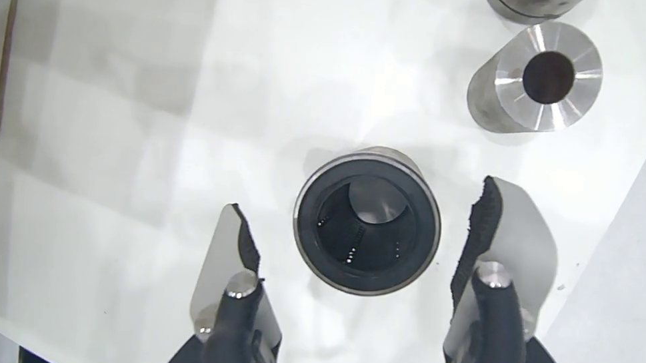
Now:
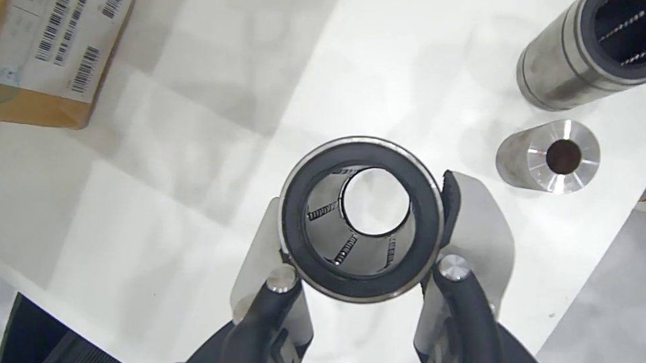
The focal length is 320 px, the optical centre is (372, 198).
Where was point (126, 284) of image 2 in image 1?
[76, 304]
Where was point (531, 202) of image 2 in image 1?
[518, 150]
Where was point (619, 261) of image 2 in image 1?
[641, 203]
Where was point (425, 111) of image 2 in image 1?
[368, 51]
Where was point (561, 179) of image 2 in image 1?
[552, 111]
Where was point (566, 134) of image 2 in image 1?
[546, 43]
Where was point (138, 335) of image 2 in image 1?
[101, 356]
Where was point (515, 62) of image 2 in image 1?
out of view
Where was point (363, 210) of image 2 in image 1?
hidden
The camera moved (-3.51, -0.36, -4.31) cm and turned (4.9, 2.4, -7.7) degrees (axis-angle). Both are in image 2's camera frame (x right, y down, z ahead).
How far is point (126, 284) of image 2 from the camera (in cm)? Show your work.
Same point in image 1: (76, 304)
Lens distortion: too large to triangulate
Depth: about 24.4 cm
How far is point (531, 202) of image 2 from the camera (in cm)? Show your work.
Same point in image 1: (518, 150)
Lens distortion: small
Corrected for the turn = (518, 150) rotated by (-4.9, -2.4, 7.7) degrees = (504, 197)
Shift in x = 504 - 531 = -27 px
Pixels from centre = 504 - 372 = 132 px
Depth = (focal length * move right - pixels from centre * move ahead) / shift = (320 * (-3.51) - 132 * (-4.31)) / (-27) = (-1123.2 - (-568.92)) / (-27) = -554.28 / (-27) = 20.5 cm
